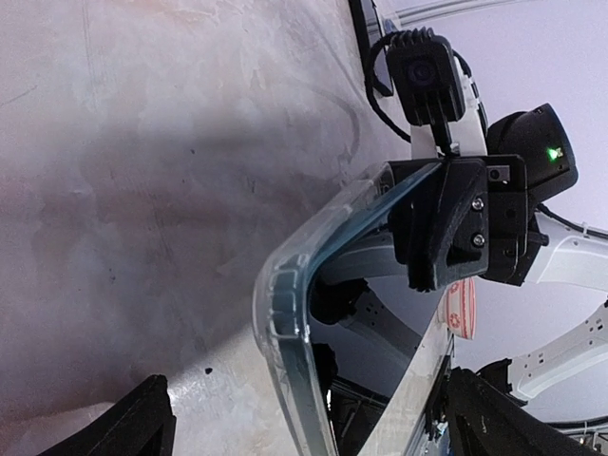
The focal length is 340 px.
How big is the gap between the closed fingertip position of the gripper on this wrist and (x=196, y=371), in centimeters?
4.5

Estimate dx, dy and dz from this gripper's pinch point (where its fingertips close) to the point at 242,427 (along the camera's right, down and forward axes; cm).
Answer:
(-2.8, 3.6, 3.3)

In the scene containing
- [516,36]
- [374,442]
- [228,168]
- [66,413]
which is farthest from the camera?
[516,36]

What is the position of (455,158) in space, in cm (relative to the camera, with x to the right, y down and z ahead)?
(8.9, -4.2, 18.2)

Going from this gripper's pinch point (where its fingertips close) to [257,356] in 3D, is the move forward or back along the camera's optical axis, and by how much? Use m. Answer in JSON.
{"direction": "forward", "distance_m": 0.049}

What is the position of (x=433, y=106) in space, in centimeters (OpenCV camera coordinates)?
(7.0, -6.6, 16.5)

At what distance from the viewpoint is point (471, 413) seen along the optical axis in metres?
0.08

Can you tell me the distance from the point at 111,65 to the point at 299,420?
0.400ft

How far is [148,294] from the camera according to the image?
101mm

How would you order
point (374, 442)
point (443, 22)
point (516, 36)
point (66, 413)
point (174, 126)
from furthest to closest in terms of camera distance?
point (443, 22)
point (516, 36)
point (374, 442)
point (174, 126)
point (66, 413)

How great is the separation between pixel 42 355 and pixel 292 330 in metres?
0.07

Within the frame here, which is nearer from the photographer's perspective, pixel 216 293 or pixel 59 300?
pixel 59 300

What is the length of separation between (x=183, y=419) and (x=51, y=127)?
10.6cm

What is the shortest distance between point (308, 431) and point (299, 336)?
30mm

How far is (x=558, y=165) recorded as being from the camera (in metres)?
0.19

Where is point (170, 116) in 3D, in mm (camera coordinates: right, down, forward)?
(-50, -42, 114)

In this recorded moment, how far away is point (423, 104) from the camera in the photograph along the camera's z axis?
16.7 cm

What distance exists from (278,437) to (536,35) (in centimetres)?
83.8

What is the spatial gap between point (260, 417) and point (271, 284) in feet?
0.35

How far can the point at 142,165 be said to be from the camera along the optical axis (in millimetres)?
103

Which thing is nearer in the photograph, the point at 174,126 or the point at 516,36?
the point at 174,126

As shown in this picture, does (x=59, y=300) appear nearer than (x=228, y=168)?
Yes

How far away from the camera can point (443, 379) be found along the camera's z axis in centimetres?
50.1

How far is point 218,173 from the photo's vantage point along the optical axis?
135 millimetres

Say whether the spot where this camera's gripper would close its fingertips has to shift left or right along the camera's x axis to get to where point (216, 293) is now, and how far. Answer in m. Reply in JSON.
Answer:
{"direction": "left", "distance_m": 0.036}

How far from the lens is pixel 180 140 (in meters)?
0.12

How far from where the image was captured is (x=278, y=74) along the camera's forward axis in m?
0.18
